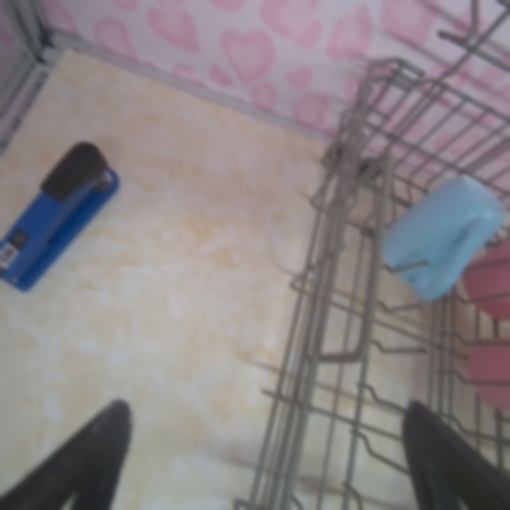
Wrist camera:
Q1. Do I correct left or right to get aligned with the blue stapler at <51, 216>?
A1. Left

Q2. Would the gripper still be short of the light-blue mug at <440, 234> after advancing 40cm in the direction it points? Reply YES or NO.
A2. NO

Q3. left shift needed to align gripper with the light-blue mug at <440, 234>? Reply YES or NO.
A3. NO

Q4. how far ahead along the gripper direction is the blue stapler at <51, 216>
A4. 20cm

